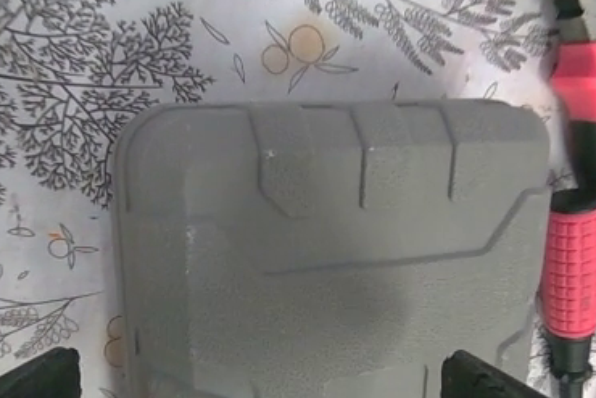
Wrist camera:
**Question:** Would driving the gripper straight ahead miss the grey case at (313, 252) by a margin greater than 0.05 metres?
**Answer:** No

**Question:** With a forward move of 0.043 metres, do the fingertips end up beyond where they'd be level with the grey case at (313, 252)?
**Answer:** Yes

